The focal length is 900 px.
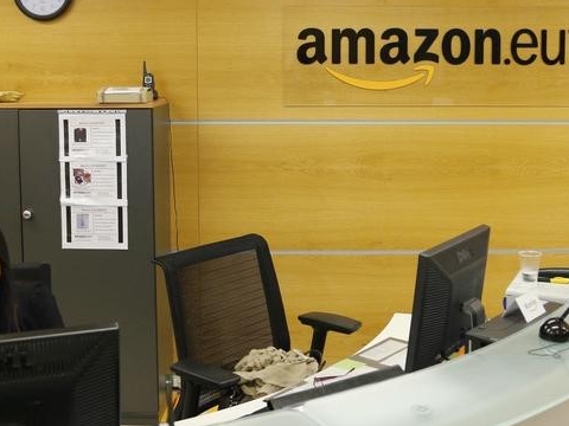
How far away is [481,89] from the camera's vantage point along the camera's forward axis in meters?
4.76

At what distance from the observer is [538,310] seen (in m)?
2.60

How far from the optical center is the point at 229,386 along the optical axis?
3043 millimetres

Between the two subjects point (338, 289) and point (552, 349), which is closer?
point (552, 349)

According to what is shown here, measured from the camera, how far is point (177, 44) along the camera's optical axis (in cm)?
474

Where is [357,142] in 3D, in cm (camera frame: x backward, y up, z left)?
(-479, 38, -39)

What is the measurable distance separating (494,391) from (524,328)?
0.55 metres

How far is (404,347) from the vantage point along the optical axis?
10.2ft

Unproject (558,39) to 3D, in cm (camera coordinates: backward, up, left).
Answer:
(-471, 92, -145)

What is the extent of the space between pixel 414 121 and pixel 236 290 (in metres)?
1.79

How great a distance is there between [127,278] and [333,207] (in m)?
1.17

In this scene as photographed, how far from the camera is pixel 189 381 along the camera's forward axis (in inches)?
123

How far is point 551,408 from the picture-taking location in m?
1.85

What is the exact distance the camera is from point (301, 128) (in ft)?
15.7

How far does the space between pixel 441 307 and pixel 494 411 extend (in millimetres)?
769

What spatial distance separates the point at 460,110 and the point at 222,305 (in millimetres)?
2040

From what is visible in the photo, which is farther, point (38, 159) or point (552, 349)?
point (38, 159)

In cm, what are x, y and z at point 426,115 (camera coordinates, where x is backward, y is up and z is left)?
(-477, 52, -75)

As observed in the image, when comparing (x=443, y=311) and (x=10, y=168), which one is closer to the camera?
(x=443, y=311)

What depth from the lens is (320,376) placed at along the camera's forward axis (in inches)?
109

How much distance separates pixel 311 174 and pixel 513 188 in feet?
3.59
